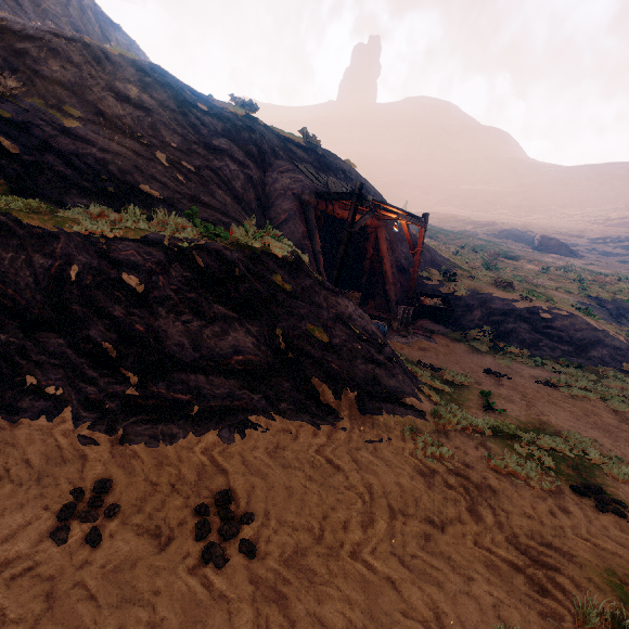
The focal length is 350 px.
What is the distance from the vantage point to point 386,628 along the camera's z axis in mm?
2539

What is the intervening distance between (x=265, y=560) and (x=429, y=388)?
18.6 ft

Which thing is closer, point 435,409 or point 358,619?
point 358,619

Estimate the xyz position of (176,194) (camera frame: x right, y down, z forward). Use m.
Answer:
(-3.53, -3.05, 9.03)

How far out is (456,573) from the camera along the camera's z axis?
3.14 meters

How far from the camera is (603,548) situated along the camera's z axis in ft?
12.4

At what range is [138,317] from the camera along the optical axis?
197 inches

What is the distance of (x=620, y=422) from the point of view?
8140 millimetres

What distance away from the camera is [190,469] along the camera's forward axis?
12.4 feet

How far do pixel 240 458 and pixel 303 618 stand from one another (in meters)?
1.87

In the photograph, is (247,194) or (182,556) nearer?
(182,556)

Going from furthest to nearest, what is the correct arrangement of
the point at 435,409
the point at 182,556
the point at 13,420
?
the point at 435,409 > the point at 13,420 > the point at 182,556

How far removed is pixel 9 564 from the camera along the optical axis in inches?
98.0

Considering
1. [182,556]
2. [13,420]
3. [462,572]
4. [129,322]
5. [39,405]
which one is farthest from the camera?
[129,322]

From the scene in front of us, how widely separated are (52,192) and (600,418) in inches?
511

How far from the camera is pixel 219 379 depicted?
4959 mm

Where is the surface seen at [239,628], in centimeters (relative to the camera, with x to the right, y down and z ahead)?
(-53, 221, 238)

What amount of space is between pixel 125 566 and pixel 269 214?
37.8ft

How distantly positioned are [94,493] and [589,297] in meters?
28.3

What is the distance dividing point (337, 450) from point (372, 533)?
3.97 feet

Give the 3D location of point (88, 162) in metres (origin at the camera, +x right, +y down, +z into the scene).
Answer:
(-5.11, -3.44, 8.03)

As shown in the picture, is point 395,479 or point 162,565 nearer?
point 162,565

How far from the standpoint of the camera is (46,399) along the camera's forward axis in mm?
3827
